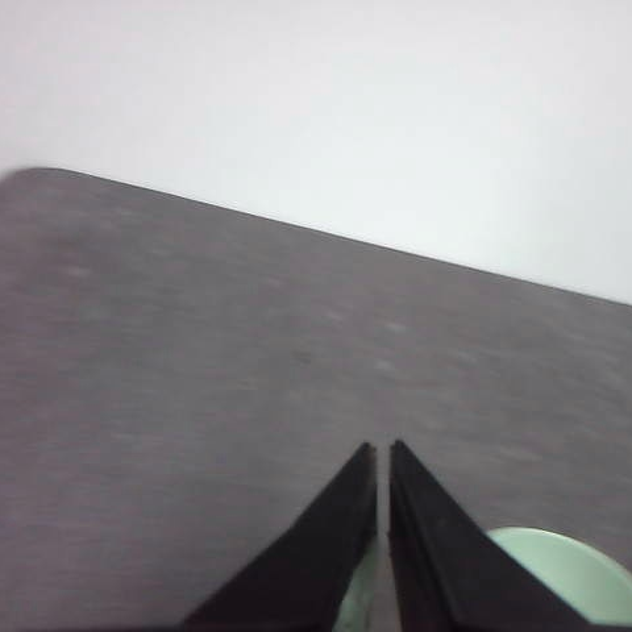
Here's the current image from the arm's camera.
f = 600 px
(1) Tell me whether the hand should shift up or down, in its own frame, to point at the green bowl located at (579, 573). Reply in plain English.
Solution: In the gripper's frame, the vertical direction toward the green bowl located at (579, 573) is down.
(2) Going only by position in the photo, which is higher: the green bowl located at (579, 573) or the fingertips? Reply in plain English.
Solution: The fingertips are higher in the photo.
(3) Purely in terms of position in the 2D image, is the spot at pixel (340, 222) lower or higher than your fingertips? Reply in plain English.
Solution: In the 2D image, the spot at pixel (340, 222) appears higher than the fingertips.
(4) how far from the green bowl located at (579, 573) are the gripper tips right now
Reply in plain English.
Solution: The Euclidean distance from the gripper fingertips to the green bowl located at (579, 573) is 292 mm.
